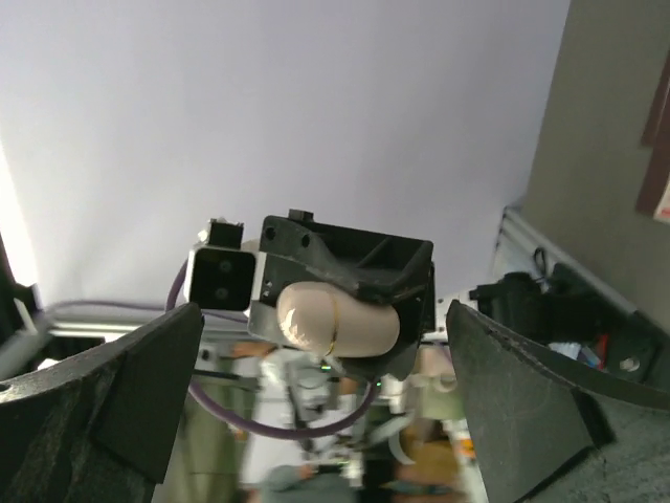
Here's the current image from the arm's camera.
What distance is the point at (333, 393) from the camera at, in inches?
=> 39.3 inches
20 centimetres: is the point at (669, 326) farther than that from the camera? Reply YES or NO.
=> YES
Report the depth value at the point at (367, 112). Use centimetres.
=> 68.7 centimetres
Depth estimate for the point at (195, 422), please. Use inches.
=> 151.6 inches
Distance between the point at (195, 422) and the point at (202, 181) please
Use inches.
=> 146.5 inches
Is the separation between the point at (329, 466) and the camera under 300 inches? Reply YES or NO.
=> YES
